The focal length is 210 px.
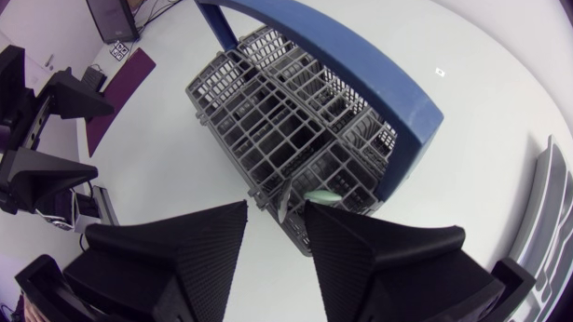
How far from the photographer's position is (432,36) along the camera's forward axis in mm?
294

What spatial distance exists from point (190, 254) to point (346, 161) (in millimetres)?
122

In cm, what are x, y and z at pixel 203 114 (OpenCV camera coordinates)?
(-8.1, -4.6, 19.3)

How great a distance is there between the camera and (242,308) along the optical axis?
9.33 inches

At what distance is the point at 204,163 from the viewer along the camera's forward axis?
319 mm

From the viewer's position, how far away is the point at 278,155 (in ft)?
0.541

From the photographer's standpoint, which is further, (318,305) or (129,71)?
(129,71)

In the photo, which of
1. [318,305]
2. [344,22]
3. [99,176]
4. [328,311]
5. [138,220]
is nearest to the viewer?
[328,311]

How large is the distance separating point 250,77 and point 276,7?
0.129 m

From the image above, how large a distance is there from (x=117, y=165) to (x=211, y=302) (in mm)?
476

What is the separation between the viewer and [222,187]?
299mm

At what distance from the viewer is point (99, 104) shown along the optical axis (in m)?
0.140

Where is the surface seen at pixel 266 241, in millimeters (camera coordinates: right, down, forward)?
(-25, 105, 261)

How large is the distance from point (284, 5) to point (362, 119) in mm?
106

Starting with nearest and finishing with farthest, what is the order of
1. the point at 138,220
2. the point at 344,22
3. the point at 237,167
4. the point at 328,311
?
the point at 328,311, the point at 237,167, the point at 138,220, the point at 344,22

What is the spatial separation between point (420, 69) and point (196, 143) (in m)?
0.405

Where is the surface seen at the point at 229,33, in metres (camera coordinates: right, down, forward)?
(-0.059, -0.135, 0.189)

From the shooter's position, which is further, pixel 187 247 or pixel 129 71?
pixel 129 71

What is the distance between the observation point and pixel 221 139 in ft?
0.586

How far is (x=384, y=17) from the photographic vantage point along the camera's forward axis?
332 mm

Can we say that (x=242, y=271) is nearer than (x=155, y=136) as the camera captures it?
Yes

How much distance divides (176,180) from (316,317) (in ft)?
0.985

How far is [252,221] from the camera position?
27.4 centimetres
